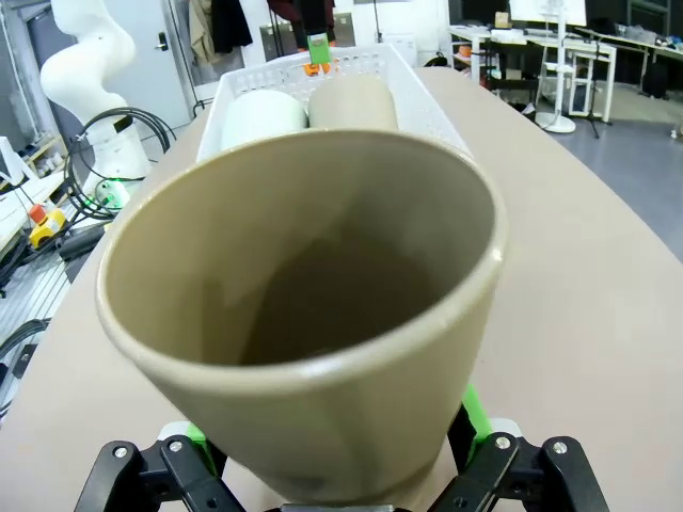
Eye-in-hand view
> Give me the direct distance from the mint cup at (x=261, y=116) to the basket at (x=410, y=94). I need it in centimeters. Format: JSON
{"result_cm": 16.7}
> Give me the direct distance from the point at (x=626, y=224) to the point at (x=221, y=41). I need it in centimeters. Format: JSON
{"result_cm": 391.5}
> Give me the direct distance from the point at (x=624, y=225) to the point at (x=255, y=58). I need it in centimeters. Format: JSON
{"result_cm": 397.2}
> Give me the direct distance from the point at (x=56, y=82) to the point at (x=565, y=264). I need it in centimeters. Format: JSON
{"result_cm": 83.9}
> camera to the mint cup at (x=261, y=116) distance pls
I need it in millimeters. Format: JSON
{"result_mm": 306}
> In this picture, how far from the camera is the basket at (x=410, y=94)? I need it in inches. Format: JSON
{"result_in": 14.8}
